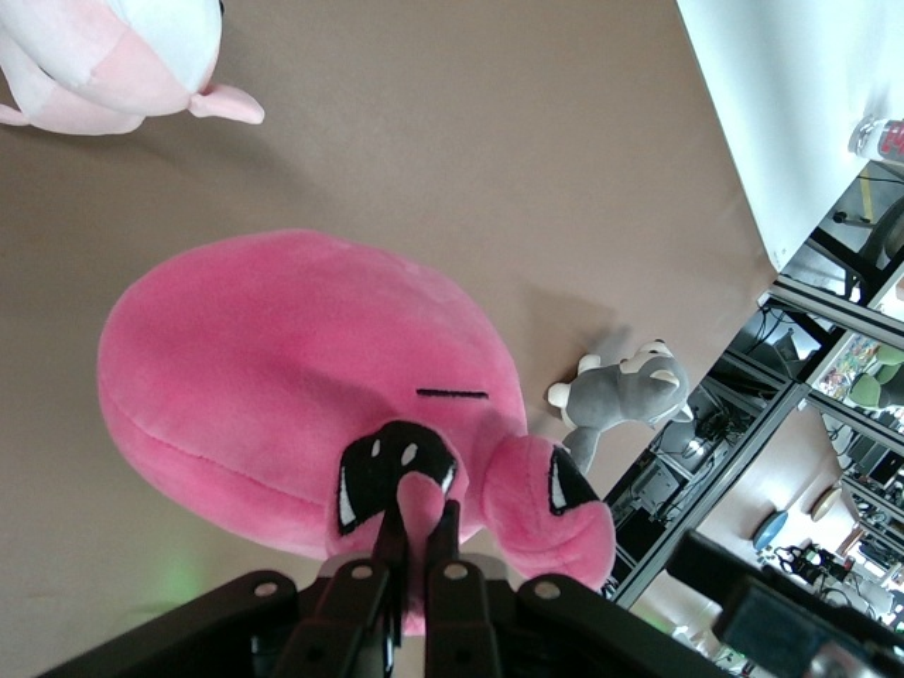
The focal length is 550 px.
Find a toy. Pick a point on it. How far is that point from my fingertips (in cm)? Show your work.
Where the fingertips would meet: pixel (422, 552), depth ~ 16.4 cm
Toy: pixel (283, 366), depth ~ 19.4 cm
Ahead = object depth - fingertip depth = 19.4 - 16.4 = 3.0 cm
Right of the fingertips ~ -5.1 cm
Down from the fingertips ~ -5.5 cm
Distance = sqrt(ahead**2 + right**2 + down**2) = sqrt(3.0**2 + (-5.1)**2 + (-5.5)**2) = 8.1 cm
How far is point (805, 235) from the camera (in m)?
1.140
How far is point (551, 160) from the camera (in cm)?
66.5
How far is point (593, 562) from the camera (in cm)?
17.0
